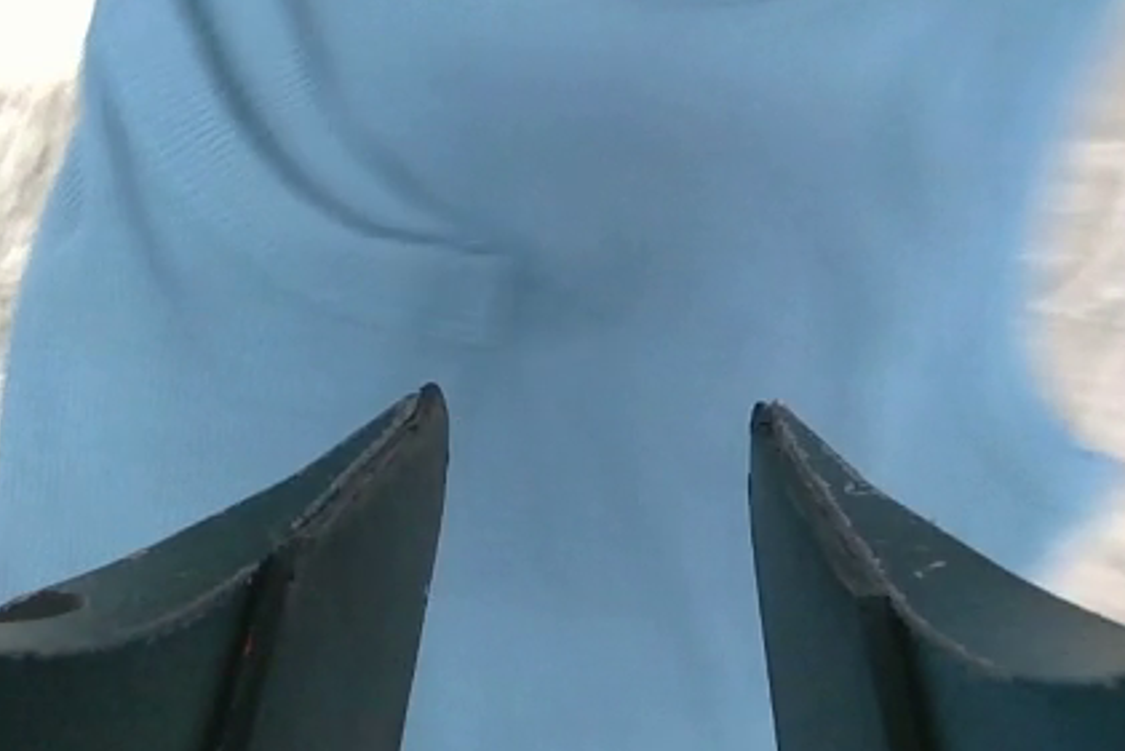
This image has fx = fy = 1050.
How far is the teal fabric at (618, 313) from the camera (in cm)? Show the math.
Physical size ≈ 25.6 cm
Edge pixels: (32, 258), (1032, 352)
Size in the image = √((1032 − 32)² + (352 − 258)²) = 1004 px
Distance = focal length × physical size ÷ size in the image = 1050 × 25.6 ÷ 1004 = 26.8 cm
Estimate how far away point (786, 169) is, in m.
0.264
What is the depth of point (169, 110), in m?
0.210
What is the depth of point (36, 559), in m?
0.215
